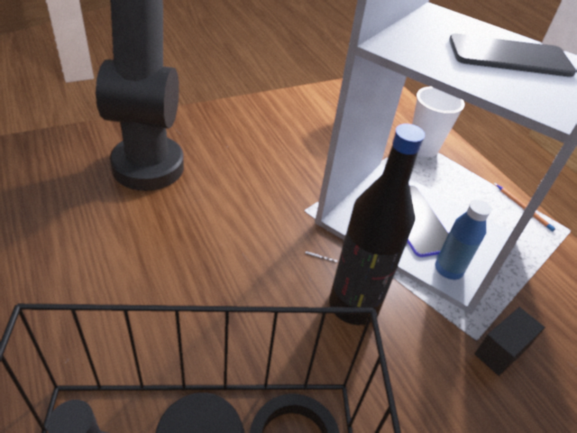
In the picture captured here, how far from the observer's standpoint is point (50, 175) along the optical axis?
2.818 ft

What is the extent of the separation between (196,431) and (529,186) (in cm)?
228.0

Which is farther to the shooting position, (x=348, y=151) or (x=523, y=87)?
(x=348, y=151)

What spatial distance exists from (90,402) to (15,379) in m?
0.14

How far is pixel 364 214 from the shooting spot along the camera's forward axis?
1.903ft

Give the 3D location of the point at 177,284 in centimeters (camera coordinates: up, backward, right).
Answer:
(-9.8, -72.4, -16.0)

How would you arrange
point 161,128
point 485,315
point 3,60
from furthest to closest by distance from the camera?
1. point 3,60
2. point 161,128
3. point 485,315

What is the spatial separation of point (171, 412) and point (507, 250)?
0.45 m

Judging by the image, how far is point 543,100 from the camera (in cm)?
56.5

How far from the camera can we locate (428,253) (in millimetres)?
789

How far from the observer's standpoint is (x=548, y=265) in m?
0.82

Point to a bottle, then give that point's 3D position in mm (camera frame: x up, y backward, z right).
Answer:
(463, 241), at (-35, -709, 247)

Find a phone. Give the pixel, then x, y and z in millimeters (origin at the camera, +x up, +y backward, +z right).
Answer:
[511,55], at (199, -621, 275)

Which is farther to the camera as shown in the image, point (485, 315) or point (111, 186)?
point (111, 186)

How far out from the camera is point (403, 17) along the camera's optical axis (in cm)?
69.0

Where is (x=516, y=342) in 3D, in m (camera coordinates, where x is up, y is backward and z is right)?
(-0.162, -0.650, 0.294)

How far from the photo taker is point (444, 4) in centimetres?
386.1

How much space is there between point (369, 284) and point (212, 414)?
0.27m

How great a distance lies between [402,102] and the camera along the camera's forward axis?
114.6 cm
